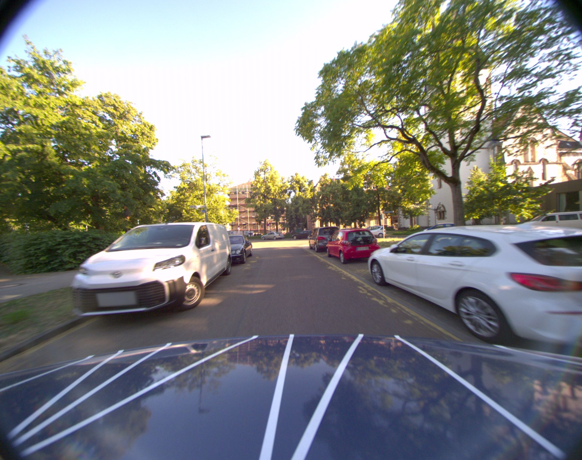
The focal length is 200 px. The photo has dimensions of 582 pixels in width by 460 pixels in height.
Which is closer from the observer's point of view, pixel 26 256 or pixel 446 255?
pixel 446 255

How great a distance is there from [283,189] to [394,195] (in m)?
21.6

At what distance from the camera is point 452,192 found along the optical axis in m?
11.7

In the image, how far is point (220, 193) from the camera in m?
27.4

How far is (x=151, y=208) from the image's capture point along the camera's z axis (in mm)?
16133

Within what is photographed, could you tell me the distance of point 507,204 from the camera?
1478 cm

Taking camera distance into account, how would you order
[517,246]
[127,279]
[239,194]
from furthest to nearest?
[239,194]
[127,279]
[517,246]

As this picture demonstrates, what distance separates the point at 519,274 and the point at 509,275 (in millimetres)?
84

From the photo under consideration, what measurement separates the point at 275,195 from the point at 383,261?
41.9 meters

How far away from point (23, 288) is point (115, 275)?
7.39 metres

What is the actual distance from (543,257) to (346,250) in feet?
20.1

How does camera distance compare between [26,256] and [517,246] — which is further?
[26,256]

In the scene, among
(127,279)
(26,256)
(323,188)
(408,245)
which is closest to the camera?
(127,279)

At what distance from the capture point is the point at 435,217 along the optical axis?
114 feet

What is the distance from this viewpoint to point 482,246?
2806mm

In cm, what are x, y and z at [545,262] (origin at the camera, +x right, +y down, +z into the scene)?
(287, 35, 231)

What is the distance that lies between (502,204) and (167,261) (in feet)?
70.3

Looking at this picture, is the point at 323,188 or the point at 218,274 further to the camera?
the point at 323,188

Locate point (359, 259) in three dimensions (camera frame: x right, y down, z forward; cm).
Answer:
(270, 107, 821)

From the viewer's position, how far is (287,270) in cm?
839

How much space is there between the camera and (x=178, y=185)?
32.2 metres

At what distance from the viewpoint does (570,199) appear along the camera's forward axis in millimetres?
26969

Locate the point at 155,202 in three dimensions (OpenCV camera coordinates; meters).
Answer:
(-10.03, -2.16, 15.02)
